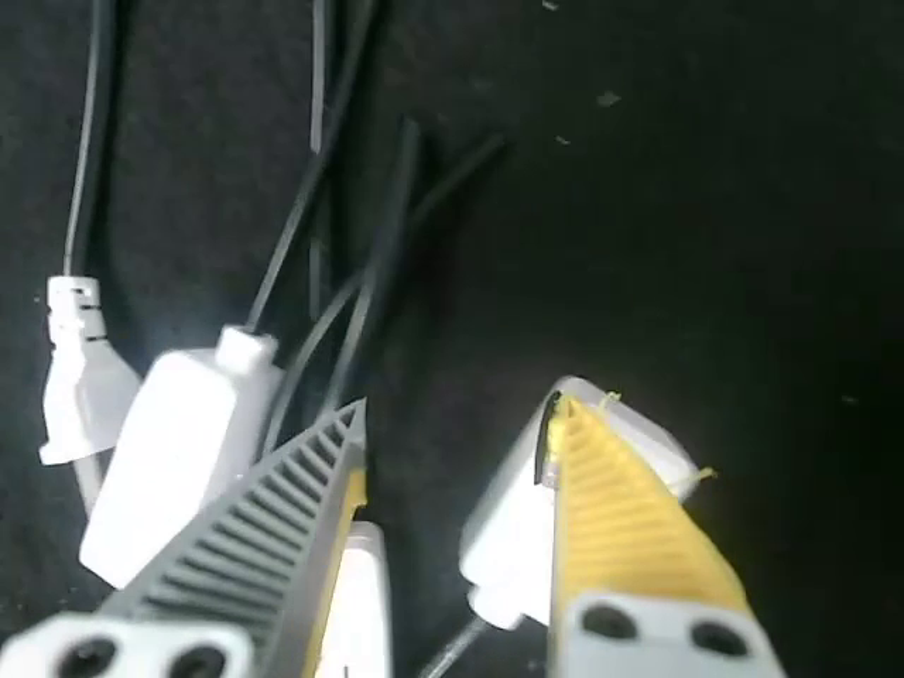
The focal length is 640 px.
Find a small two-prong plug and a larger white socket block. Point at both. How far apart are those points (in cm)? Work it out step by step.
Small two-prong plug: at (72, 384), depth ≈ 13.8 cm
Larger white socket block: at (174, 449), depth ≈ 12.3 cm
Gap across the image ≈ 3.0 cm
Depth gap = 13.8 - 12.3 = 1.5 cm
Total distance = √(gap across the image² + depth gap²) = √(3.0² + 1.5²) = 3.4 cm
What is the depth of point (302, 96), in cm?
13.4
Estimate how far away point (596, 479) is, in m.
0.10
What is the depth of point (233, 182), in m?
0.14
